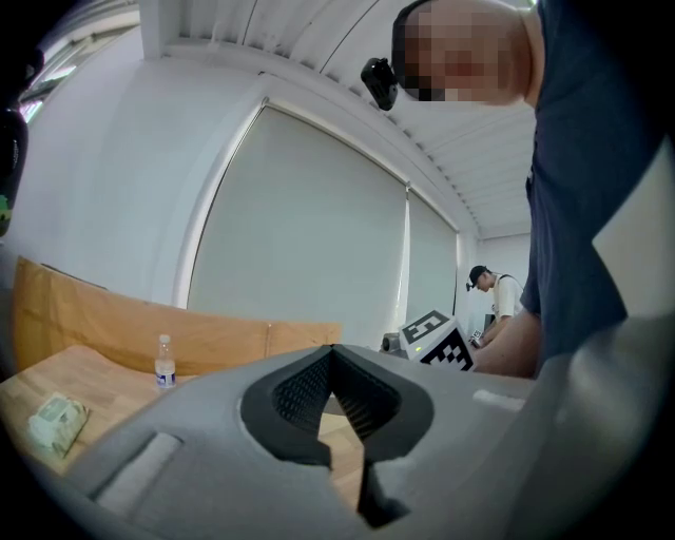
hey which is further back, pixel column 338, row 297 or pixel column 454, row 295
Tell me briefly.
Pixel column 454, row 295 is deeper.
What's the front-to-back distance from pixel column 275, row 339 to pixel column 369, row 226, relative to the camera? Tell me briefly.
Roughly 70.7 cm farther from the camera.
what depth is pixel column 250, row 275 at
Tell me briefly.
It's 85.2 cm away.
